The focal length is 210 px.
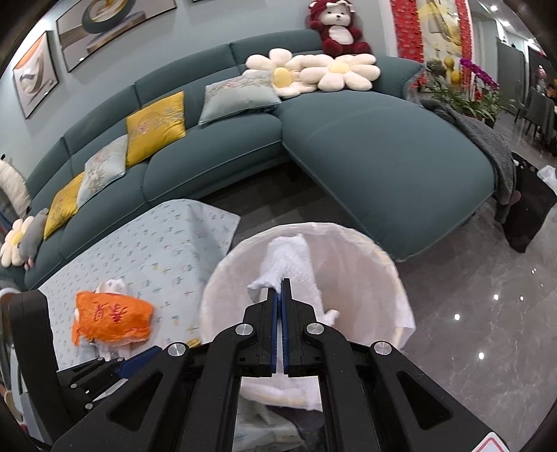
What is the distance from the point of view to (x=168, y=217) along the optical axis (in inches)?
17.93

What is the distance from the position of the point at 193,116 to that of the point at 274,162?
24.33 inches

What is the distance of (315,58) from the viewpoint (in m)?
1.031

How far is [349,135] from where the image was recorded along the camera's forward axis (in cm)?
60.1

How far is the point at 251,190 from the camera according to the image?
1.193m

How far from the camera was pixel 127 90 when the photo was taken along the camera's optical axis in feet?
3.070

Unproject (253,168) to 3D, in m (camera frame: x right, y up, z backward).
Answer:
(-0.122, 0.308, -0.975)

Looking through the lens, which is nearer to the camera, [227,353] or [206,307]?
[227,353]

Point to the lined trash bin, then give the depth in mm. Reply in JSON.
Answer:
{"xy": [390, 264], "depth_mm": 241}

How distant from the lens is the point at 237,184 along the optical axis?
1.254 m

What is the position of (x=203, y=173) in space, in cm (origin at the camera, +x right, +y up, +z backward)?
(-32.9, 25.8, -86.0)

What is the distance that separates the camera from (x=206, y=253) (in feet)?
1.335

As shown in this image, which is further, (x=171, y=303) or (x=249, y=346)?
(x=171, y=303)

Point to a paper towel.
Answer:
(289, 259)

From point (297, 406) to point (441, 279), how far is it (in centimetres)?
74.4

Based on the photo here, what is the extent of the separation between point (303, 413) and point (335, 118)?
85.5 centimetres

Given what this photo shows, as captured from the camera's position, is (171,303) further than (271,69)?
No

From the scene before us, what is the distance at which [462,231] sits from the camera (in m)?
0.721

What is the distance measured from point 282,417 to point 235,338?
25.5 centimetres
